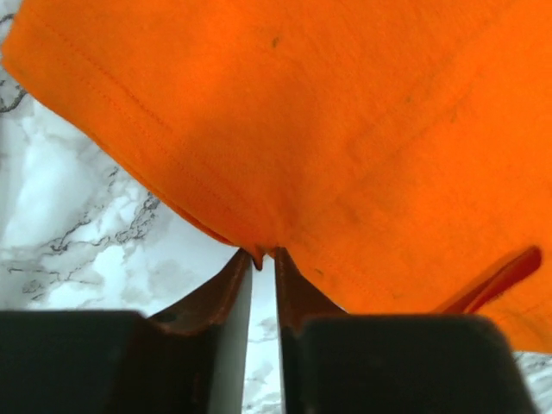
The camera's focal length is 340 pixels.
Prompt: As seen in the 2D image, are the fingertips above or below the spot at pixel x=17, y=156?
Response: The fingertips appear below the spot at pixel x=17, y=156 in the 2D image.

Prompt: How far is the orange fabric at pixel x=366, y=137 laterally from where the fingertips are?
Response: Probably 4 centimetres to the right.

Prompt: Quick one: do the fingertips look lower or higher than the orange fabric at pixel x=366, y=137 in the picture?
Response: In the picture, the fingertips appear lower than the orange fabric at pixel x=366, y=137.

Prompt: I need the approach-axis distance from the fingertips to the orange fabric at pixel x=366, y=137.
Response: It's 3 centimetres.

